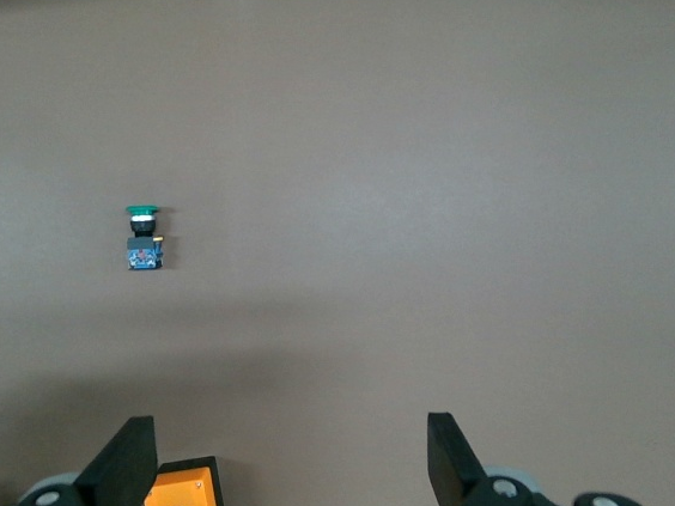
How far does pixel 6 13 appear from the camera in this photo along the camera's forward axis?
1.881ft

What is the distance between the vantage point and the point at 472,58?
0.588 m

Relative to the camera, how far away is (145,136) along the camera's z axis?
58.0cm

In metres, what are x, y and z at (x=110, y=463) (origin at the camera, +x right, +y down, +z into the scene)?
(-0.059, 0.055, 0.118)

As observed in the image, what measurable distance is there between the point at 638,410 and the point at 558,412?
103 millimetres

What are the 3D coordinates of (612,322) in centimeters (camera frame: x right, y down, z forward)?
(35.0, 8.9, 59.9)

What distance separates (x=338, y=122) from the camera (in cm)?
58.6

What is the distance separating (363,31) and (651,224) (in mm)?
441

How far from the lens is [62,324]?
58.0cm

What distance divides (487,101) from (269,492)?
1.880 ft

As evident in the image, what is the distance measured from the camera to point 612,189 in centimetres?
59.6

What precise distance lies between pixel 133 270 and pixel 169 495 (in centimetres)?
27.3

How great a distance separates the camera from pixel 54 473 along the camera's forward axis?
1.909 ft

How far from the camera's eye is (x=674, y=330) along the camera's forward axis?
23.64 inches

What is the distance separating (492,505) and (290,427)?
52.9 cm

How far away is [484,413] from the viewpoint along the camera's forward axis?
1.958ft

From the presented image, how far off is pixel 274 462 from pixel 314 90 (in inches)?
18.85

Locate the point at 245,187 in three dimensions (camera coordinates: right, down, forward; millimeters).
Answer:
(-117, -83, 584)
